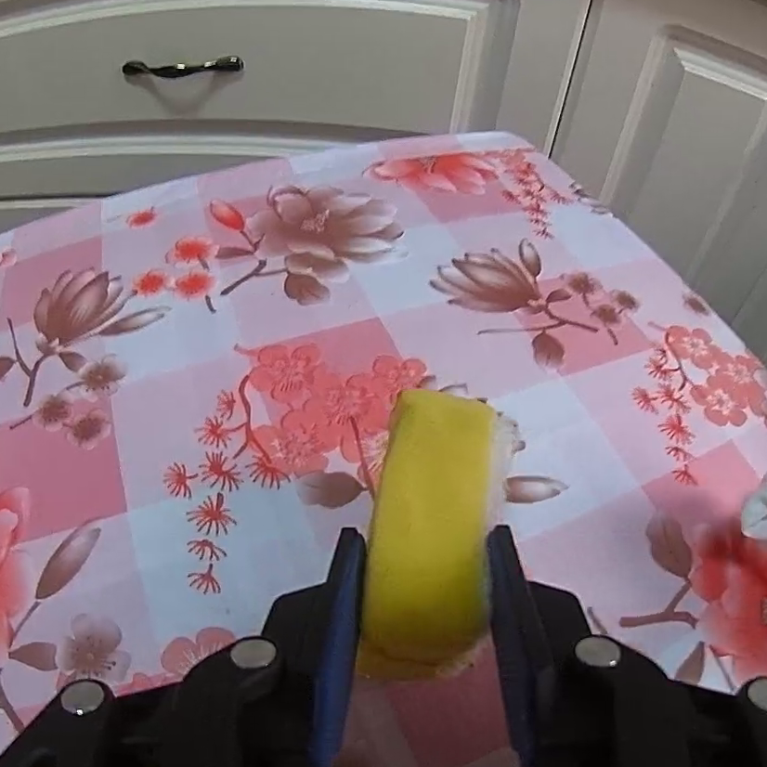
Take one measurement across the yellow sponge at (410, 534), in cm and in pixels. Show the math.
True size: about 2.4 cm
Edge pixels: (369, 531), (484, 542)
Apparent size = sqrt((484 - 369)^2 + (542 - 531)^2) = 116 px
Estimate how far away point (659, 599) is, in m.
0.174
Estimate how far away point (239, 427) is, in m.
0.196
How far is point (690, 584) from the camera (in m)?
0.178
